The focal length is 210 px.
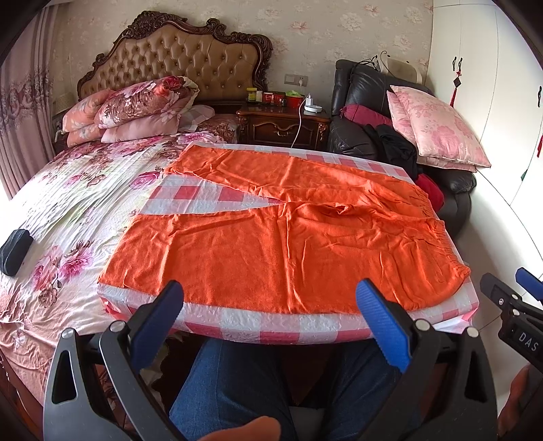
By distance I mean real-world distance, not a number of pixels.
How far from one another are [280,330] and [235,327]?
2.53 inches

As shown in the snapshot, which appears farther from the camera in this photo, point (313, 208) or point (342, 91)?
point (342, 91)

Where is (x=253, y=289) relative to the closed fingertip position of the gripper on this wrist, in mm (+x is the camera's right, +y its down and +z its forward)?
(-26, 67, 181)

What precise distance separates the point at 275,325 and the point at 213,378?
0.153 m

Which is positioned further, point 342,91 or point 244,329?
point 342,91

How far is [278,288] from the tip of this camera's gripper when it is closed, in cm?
19.4

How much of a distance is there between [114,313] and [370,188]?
0.664m

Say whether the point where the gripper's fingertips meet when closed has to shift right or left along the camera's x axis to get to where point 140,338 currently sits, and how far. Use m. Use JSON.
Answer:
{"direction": "left", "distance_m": 0.053}

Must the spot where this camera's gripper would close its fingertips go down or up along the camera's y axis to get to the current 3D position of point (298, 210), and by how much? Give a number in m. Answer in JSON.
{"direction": "up", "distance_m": 0.063}

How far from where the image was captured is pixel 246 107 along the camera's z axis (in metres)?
1.210

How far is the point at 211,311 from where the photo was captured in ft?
0.927

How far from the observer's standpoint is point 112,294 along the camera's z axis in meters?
0.276

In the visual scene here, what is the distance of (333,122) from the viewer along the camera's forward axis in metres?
1.088

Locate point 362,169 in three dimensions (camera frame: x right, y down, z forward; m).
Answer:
(0.305, -0.179, 0.628)

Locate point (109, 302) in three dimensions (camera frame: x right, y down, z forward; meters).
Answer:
(-0.295, 0.144, 0.281)

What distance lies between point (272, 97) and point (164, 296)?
149.5cm

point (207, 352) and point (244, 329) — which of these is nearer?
point (244, 329)

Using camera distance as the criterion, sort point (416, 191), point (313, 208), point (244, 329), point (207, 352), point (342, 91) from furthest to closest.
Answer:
point (342, 91), point (416, 191), point (313, 208), point (207, 352), point (244, 329)

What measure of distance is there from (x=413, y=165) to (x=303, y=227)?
2.463ft

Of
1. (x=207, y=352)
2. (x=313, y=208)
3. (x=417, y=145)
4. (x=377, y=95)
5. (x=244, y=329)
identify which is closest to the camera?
(x=244, y=329)

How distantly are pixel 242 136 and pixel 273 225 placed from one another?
3.385 ft

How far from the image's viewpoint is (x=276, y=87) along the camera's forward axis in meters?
1.390

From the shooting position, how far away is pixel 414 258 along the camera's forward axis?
35.9 centimetres

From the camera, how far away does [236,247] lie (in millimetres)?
370

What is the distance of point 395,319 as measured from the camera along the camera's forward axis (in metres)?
0.073

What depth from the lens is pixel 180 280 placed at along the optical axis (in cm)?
31.3

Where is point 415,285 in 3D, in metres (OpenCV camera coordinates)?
(0.272, 0.116, 0.311)
